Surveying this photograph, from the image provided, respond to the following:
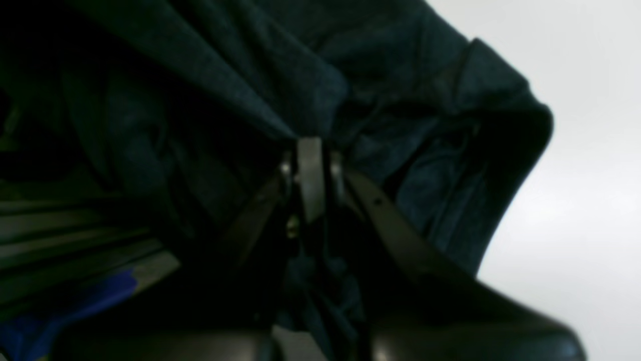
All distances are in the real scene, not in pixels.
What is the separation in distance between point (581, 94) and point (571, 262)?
0.085 m

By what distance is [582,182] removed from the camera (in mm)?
136

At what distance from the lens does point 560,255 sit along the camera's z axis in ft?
0.439

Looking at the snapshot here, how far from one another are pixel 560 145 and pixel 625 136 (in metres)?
0.035

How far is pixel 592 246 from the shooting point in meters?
0.134

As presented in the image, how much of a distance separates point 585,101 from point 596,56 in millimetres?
24

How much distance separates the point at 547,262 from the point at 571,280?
0.051 feet

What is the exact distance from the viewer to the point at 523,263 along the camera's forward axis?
133mm

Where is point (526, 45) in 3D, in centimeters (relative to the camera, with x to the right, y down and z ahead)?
(10.5, -6.9, 13.9)

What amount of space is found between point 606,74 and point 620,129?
0.029 meters

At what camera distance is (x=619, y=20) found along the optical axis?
0.140 m

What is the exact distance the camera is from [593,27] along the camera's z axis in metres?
0.139

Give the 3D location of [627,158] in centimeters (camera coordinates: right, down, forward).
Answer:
(15.6, -1.1, 13.7)

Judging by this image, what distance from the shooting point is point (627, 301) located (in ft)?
0.438

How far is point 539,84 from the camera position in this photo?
5.46 inches

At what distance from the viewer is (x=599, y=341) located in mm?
132

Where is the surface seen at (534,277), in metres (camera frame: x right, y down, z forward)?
(0.105, 0.047, 0.134)

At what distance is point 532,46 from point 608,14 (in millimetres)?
46
